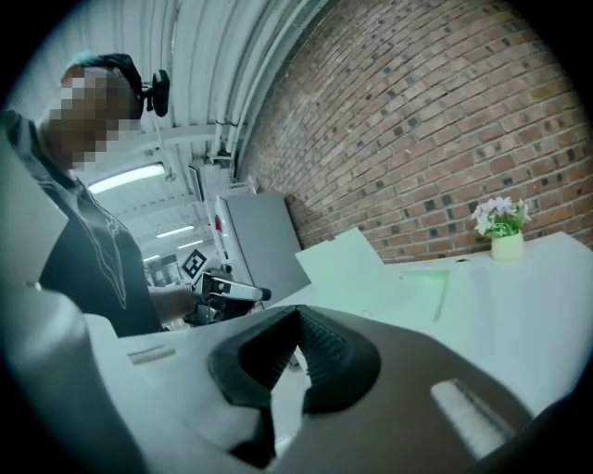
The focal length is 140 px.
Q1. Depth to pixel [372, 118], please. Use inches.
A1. Pixel [372, 118] sits 20.0 in from the camera.

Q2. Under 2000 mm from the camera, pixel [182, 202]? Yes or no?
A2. No.

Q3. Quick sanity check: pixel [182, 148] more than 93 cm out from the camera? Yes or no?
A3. Yes.

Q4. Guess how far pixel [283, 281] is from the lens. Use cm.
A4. The depth of pixel [283, 281] is 106.8 cm.

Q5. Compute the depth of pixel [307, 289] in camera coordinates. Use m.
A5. Relative to the camera, pixel [307, 289] sits at a depth of 0.788 m.

